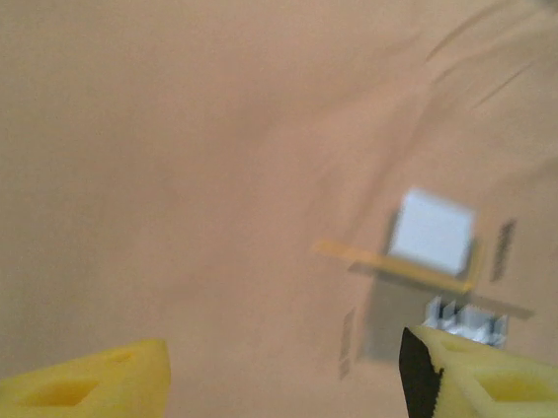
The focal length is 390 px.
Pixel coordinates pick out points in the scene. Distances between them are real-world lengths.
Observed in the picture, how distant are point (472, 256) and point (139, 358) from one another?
9.78 inches

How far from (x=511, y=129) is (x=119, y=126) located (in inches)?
10.54

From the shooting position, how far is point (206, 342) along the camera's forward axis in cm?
19.8

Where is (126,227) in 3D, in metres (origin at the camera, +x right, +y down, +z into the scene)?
(-0.072, 0.009, 0.183)

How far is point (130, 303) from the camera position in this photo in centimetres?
18.4

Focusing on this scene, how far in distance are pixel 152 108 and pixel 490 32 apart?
246mm

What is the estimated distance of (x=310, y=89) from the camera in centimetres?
22.0

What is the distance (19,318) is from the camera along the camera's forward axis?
166 millimetres

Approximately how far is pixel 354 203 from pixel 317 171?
31 mm

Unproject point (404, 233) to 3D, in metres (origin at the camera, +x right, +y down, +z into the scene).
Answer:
(0.079, 0.015, 0.246)

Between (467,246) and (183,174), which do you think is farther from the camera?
(467,246)

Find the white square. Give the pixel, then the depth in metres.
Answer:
[437,231], 0.256 metres

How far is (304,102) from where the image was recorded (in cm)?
21.9

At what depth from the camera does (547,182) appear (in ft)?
0.983

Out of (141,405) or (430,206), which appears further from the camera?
(430,206)

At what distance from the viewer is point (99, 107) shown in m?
0.178

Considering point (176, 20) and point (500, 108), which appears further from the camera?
point (500, 108)

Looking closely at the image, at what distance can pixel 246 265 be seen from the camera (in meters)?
0.206
